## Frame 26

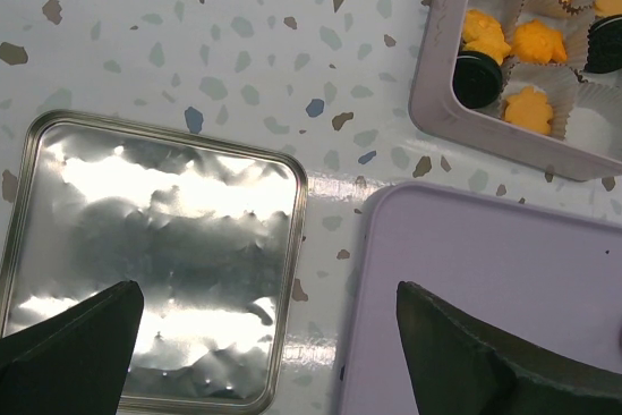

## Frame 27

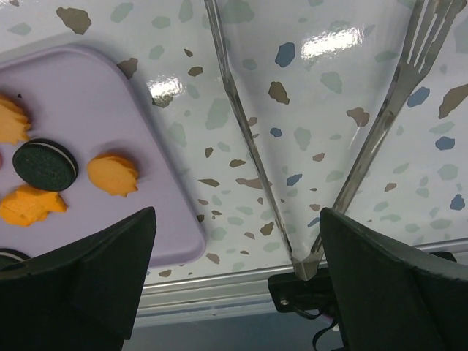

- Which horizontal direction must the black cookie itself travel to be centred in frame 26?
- Left.
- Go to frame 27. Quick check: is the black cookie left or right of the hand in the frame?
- Left.
